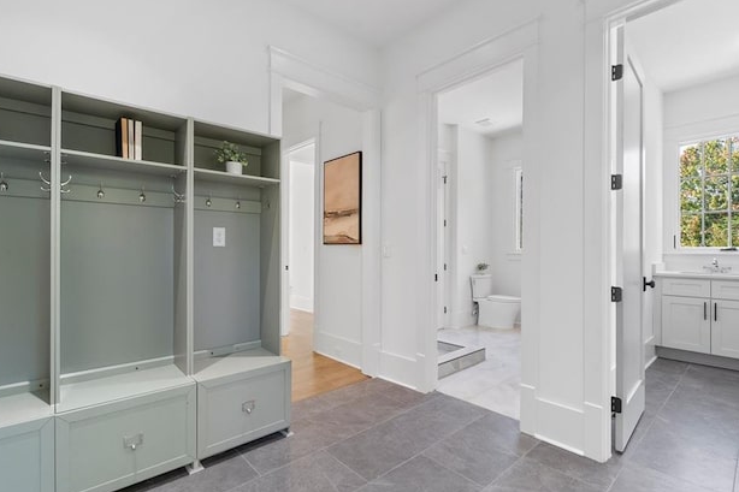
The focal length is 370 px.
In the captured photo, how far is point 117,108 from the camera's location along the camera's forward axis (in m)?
1.94

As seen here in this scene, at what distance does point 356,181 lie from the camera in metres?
3.64

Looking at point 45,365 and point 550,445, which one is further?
point 550,445

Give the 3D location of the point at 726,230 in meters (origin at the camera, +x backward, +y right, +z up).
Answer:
(-4.12, 3.90, 0.17)

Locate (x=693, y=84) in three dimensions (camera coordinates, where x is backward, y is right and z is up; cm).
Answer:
(-413, 356, 177)

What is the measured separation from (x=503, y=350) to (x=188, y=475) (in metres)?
3.44

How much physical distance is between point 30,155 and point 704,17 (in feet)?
15.0

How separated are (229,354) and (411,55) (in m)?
2.78

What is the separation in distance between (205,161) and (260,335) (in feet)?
4.07

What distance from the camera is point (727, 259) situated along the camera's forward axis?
402 centimetres

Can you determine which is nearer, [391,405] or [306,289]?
[391,405]

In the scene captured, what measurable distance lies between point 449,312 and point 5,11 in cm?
519

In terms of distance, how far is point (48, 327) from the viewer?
189 centimetres

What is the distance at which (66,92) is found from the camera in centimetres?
172

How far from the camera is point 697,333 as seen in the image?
380 cm

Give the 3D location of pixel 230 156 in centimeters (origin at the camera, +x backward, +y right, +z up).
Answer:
(-236, -88, 56)

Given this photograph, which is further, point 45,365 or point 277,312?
point 277,312

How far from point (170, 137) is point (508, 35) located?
2.30 metres

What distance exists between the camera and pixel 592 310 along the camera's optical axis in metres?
2.14

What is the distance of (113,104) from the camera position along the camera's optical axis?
6.14 feet

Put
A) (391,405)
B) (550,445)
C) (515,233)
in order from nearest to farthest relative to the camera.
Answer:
(550,445)
(391,405)
(515,233)

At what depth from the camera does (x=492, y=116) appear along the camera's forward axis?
5110 mm

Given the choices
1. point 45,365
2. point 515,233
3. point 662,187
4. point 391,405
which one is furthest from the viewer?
point 515,233
